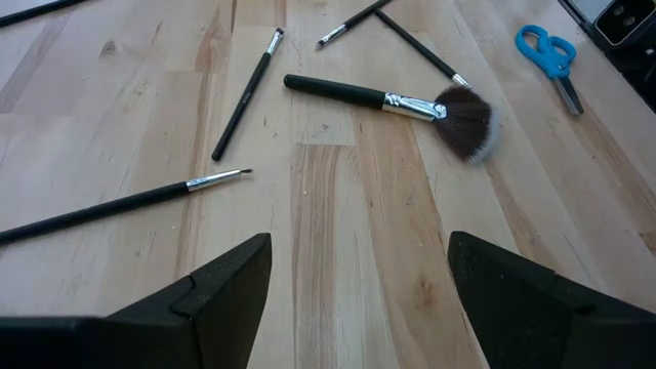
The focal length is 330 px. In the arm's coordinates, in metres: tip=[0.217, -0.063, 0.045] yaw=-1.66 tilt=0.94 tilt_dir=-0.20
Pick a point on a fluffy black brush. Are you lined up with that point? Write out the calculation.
Fluffy black brush: pixel (461, 114)
Going straight down, the gripper lands at: (334, 295)
Gap right in the picture ≈ 0.087 m
Gap up in the picture ≈ 0.123 m
Picture right, in the arm's axes = (cos(yaw), sin(yaw)) = (cos(-1.66), sin(-1.66)) = (-0.089, -0.996)
Picture up, in the arm's axes = (-sin(yaw), cos(yaw)) = (0.996, -0.089)
Move = gap right · picture right + gap up · picture up = 0.087 · (-0.089, -0.996) + 0.123 · (0.996, -0.089) = (0.115, -0.098) m
Target = tip + move = (0.217, -0.063) + (0.115, -0.098) = (0.332, -0.161) m
Length of the move = √(0.115² + (-0.098)²) = 0.151 m
Lined up (within 0.02 m)? 0.151 ≥ 0.02, so no
